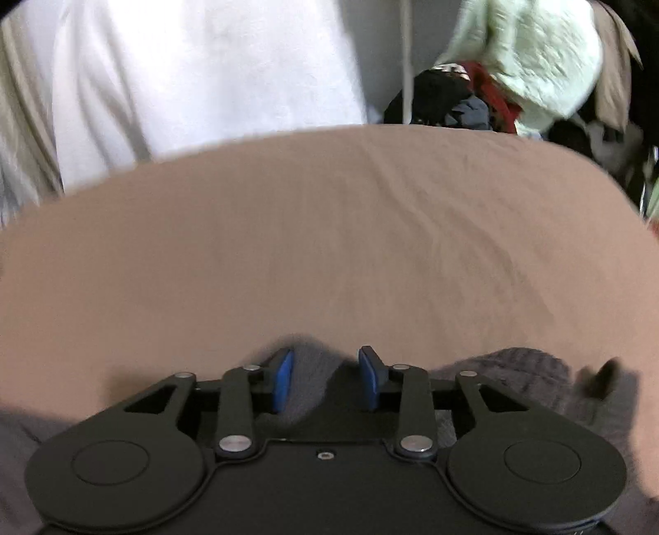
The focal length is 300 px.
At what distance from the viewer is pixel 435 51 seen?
0.500 m

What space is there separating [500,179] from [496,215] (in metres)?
0.074

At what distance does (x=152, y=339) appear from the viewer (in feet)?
0.663

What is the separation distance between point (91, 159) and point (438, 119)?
0.856 m

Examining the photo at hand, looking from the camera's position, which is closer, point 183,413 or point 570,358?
point 183,413

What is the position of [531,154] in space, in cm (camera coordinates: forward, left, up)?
(32.3, -28.8, 18.0)

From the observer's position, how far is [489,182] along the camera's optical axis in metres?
0.282

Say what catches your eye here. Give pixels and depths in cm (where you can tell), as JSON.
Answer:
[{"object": "white garment", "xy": [185, 74], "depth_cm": 44.8}, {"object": "brown sheet", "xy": [330, 247]}]

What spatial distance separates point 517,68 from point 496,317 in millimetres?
723

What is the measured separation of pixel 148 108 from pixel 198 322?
526 millimetres

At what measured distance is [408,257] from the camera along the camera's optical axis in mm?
226

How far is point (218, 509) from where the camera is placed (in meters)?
0.037

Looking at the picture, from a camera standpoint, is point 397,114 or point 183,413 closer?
point 183,413

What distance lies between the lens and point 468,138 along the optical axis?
13.72 inches

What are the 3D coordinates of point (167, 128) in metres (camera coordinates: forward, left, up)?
(0.497, 0.321, 0.315)

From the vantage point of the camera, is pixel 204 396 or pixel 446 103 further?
pixel 446 103

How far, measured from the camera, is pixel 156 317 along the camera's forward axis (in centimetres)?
21.5

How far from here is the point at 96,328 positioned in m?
0.213
